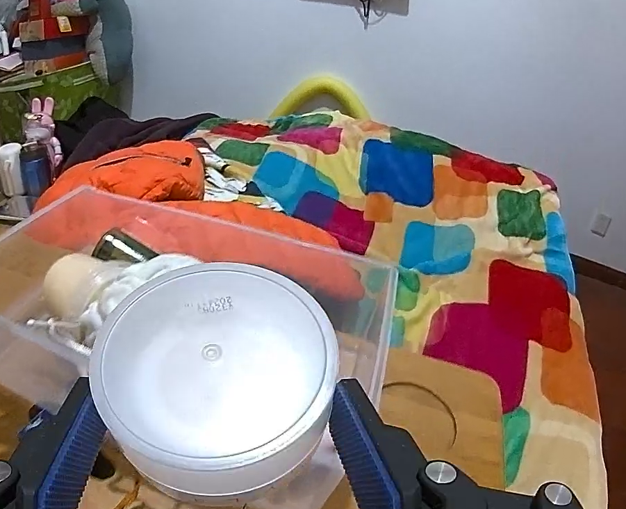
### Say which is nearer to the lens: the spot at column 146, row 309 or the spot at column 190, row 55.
the spot at column 146, row 309

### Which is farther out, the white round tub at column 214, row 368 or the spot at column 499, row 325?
the spot at column 499, row 325

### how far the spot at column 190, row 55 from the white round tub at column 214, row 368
approximately 185.7 cm

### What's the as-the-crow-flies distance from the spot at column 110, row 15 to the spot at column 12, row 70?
approximately 49.0 cm

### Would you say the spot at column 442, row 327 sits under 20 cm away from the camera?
no

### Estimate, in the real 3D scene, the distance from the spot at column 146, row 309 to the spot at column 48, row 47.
approximately 183.6 cm

